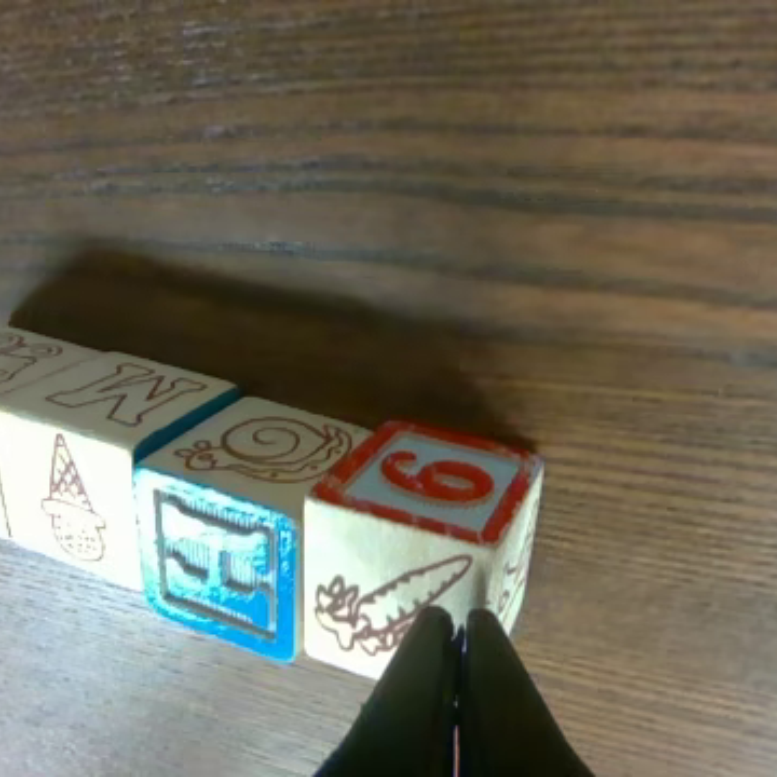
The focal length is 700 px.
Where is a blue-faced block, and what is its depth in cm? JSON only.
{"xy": [223, 486], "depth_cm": 10.7}
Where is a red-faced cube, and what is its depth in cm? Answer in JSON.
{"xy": [419, 519], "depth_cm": 9.7}
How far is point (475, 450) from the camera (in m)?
0.116
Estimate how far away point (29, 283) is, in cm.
14.6
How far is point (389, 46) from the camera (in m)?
0.105
